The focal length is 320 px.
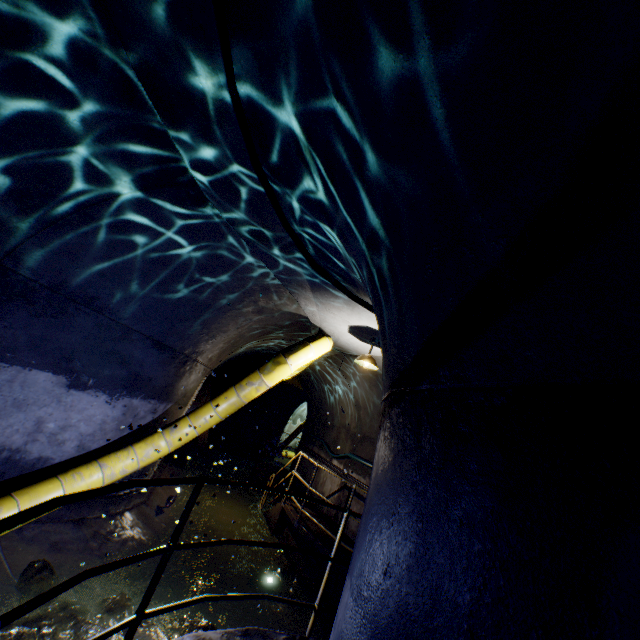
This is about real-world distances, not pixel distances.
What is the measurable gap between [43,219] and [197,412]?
11.3 ft

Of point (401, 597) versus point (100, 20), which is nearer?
point (401, 597)

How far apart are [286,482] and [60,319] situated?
1056 centimetres

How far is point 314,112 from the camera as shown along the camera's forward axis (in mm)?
1898

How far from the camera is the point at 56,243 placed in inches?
144

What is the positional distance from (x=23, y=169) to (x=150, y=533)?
5768 mm

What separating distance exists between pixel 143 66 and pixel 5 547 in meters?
5.33

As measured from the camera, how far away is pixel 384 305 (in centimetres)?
185

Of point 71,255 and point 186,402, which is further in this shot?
point 186,402

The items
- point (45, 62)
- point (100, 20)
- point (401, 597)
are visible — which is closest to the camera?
point (401, 597)

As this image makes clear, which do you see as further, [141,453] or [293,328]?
[293,328]

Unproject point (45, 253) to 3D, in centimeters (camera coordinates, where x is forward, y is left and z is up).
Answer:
(365, 313, 76)

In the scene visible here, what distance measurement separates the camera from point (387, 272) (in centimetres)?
176

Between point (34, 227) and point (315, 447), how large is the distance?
403 inches

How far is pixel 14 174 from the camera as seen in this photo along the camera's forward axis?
2.99 meters

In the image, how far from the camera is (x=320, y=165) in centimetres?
217

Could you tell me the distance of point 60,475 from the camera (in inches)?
163

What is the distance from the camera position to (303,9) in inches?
60.2

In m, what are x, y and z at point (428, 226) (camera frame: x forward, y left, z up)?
(1.33, -0.45, 0.39)

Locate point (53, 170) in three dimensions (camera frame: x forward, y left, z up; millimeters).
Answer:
(3117, 2596, 1456)

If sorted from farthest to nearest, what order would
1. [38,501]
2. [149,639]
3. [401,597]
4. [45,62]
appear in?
[38,501], [149,639], [45,62], [401,597]

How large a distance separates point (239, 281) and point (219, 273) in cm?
35

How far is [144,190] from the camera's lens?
3615 millimetres
